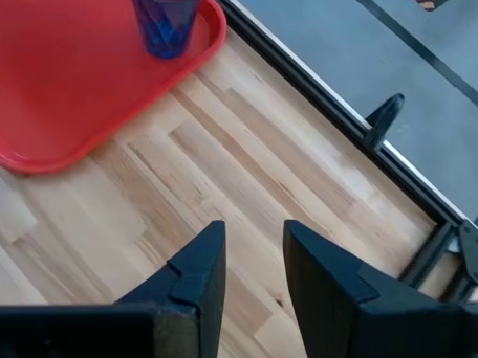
Tell me the horizontal and vertical moves to align the end effector with the dark blue cup.
Left: 3.0 inches; up: 4.0 inches.
How far in front of the tool tip does the dark blue cup sit along the gripper's axis, ignoring sideways offset?
About 12.1 inches.
